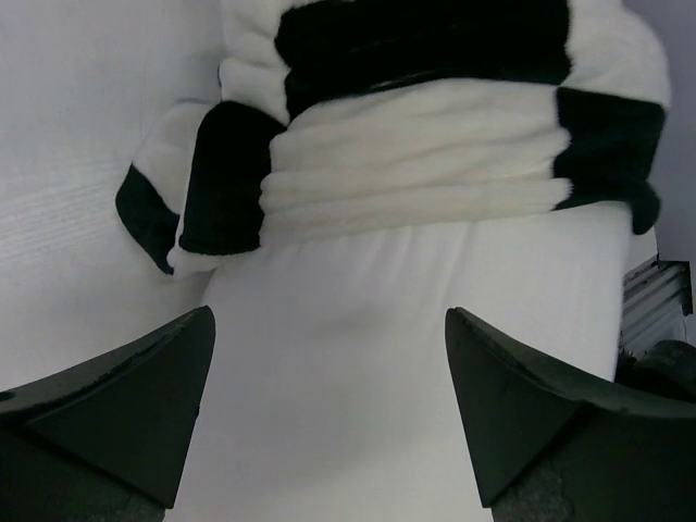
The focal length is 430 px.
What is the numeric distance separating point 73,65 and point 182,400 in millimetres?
271

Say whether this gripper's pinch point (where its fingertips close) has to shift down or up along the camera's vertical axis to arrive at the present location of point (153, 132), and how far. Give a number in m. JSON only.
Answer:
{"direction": "up", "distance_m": 0.112}

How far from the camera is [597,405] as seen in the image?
66 millimetres

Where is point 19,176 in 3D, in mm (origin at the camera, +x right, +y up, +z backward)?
(-209, 57, -271)

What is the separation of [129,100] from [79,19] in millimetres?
56

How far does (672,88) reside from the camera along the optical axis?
651 mm

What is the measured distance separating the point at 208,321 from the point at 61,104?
232mm

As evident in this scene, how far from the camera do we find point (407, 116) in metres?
0.232

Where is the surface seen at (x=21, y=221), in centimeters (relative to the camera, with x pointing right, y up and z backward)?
(-21.0, 2.9, -27.3)

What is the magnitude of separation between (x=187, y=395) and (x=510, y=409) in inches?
3.48

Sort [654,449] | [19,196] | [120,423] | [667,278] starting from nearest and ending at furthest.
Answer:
[654,449], [120,423], [19,196], [667,278]

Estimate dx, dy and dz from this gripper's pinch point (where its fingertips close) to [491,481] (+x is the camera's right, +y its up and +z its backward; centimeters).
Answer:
(4.1, -3.6, 4.4)

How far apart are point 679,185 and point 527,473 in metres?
0.809

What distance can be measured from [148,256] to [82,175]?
69mm

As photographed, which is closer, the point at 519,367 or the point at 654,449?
the point at 654,449

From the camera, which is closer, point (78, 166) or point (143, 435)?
point (143, 435)

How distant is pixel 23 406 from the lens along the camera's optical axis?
6.7cm

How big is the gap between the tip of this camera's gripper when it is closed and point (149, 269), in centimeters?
21.5

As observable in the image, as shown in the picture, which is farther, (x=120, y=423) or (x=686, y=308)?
(x=686, y=308)

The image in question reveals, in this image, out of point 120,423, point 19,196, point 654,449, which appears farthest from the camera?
point 19,196

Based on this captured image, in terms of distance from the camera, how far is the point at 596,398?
2.83 inches

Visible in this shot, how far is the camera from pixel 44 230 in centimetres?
27.9

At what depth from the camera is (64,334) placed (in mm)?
288

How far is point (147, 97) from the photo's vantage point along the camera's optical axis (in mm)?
304

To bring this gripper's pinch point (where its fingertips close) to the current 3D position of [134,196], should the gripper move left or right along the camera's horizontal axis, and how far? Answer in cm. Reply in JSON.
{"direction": "left", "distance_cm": 13.8}

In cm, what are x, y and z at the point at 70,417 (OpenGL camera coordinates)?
(-4.7, -2.6, -7.2)

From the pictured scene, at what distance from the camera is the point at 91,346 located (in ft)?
0.974
